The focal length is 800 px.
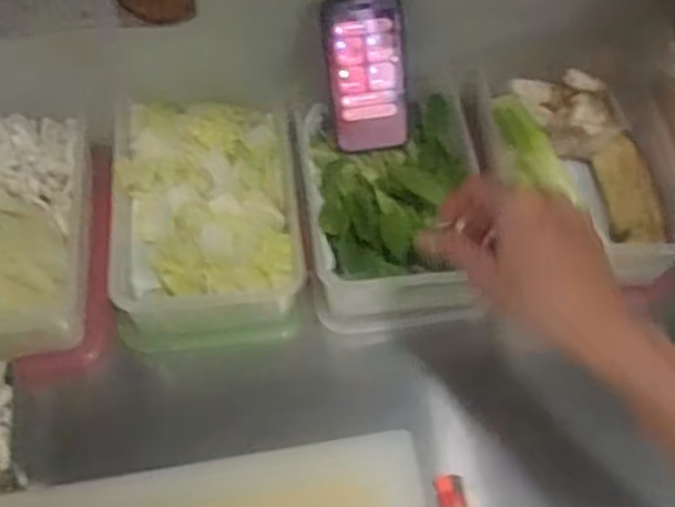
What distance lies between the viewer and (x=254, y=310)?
2.342 ft

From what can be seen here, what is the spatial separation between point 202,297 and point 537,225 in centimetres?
33.4

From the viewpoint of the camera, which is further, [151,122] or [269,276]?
[151,122]

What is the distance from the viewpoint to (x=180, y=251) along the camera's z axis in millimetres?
730

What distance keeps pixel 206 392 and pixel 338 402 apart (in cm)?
13.0

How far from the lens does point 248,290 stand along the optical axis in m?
0.701

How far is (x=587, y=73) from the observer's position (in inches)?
31.48

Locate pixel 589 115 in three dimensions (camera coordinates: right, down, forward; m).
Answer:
(0.245, -0.134, 0.771)

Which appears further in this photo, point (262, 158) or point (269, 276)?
point (262, 158)

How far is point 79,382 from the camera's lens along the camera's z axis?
73.4cm

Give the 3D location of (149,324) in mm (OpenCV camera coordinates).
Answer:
(-163, 62, 698)

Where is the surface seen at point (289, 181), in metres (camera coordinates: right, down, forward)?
(-0.044, -0.067, 0.742)

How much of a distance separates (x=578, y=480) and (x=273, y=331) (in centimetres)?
30.1

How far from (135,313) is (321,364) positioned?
0.194 metres

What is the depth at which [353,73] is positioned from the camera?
76.5cm

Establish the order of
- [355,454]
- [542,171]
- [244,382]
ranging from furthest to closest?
[244,382]
[542,171]
[355,454]

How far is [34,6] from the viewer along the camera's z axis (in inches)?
27.72

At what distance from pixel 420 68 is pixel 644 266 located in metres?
0.284

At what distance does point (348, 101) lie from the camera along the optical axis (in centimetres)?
78.2

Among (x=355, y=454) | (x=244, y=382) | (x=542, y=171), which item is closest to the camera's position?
(x=355, y=454)

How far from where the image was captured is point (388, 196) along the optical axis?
2.518ft

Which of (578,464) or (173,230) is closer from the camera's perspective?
(578,464)

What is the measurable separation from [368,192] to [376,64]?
0.122 meters
